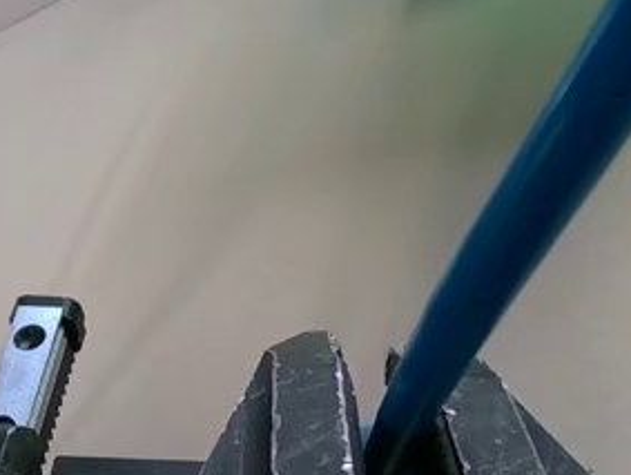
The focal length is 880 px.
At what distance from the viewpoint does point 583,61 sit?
64 mm

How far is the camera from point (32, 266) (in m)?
0.319

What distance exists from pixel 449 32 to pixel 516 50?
0.024m

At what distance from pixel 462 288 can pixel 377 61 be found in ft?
0.611

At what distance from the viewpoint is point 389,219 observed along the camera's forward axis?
0.700ft

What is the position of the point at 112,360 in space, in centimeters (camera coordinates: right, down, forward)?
(-6.0, 3.6, 25.7)

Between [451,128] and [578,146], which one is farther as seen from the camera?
[451,128]

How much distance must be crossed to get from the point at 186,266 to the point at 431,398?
0.189 m

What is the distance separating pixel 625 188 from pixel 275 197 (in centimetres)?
9.8

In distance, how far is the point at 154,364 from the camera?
242 millimetres

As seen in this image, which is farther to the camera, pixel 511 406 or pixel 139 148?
pixel 139 148

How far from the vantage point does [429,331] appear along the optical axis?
0.071m

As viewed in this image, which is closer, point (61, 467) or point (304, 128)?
point (61, 467)

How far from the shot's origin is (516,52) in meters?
0.215

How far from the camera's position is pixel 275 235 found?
238 mm

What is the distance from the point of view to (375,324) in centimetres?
19.8

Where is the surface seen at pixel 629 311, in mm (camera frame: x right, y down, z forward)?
(59, 14, 166)

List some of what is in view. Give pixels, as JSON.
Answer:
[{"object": "blue cable", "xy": [583, 125]}]
